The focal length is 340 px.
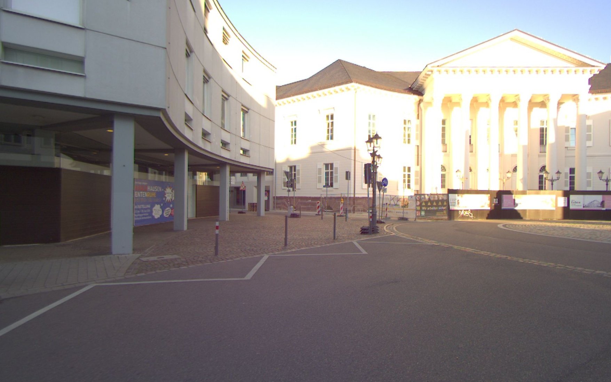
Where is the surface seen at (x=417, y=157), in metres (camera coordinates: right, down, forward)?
(13.18, -3.82, 40.11)

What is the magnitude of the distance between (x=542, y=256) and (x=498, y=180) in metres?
34.7

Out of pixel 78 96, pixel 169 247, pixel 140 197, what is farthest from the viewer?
pixel 140 197

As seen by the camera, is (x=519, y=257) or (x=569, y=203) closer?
(x=519, y=257)

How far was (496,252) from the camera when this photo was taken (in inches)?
368

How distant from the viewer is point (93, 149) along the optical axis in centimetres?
1582

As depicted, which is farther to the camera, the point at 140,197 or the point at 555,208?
the point at 555,208

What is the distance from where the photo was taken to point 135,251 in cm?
917

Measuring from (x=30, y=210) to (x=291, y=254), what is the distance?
7763 millimetres

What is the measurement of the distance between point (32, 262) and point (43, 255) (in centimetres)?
81

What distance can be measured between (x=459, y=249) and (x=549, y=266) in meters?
2.48

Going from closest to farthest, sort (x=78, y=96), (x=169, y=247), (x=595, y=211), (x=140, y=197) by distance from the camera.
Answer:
(x=78, y=96)
(x=169, y=247)
(x=140, y=197)
(x=595, y=211)

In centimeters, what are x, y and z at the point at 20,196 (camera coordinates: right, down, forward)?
(-814, 15, 1002)

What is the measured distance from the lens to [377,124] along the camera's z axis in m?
38.0

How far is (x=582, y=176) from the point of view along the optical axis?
127ft

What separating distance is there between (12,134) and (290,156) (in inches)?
1198

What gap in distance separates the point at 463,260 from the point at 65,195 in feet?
38.2

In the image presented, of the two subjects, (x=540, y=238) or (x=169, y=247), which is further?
(x=540, y=238)

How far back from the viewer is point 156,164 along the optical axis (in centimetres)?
2368

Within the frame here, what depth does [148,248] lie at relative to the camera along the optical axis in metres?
9.66

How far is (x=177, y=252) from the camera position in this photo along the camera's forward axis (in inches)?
354

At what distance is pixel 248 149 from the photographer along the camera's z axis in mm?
24245

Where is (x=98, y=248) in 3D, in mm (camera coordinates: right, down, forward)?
(-5569, 1490, 9368)
